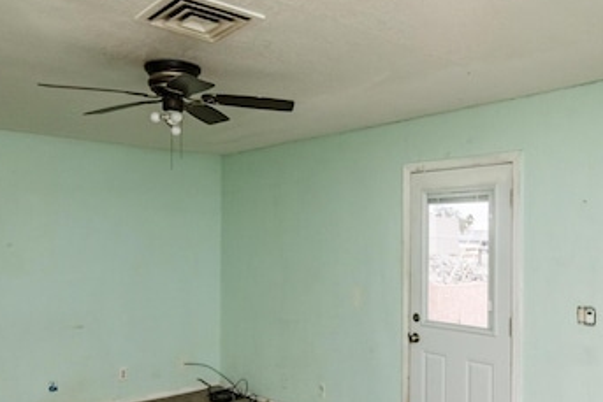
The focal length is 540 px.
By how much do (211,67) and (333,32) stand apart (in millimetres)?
754

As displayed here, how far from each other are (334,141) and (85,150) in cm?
233

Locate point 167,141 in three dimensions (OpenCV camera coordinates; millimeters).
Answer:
(-1242, -537, 5195)

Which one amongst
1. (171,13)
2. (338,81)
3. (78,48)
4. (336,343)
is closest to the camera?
(171,13)

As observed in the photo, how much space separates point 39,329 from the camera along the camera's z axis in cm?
477

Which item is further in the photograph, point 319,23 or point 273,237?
point 273,237

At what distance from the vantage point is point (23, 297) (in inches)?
186

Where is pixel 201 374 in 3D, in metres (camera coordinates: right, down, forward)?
(-1.08, 1.89, 5.73)

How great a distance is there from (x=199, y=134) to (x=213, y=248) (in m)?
1.56

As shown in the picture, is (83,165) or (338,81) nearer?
(338,81)

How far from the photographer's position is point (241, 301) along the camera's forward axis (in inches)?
223

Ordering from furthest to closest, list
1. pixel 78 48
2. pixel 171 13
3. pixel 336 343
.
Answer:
pixel 336 343
pixel 78 48
pixel 171 13

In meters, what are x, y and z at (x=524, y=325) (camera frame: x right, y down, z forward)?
(1.39, 0.78, 3.29)

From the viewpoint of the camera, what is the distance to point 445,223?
388 centimetres

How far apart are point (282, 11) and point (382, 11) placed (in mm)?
399

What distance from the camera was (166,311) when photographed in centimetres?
554

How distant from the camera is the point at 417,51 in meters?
2.71

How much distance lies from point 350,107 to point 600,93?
4.97 ft

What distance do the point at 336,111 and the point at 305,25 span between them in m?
1.54

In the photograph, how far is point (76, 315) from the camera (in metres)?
4.98

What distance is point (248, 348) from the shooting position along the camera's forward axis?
5.49m

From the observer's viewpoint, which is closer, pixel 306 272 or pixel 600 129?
pixel 600 129

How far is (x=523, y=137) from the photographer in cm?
343
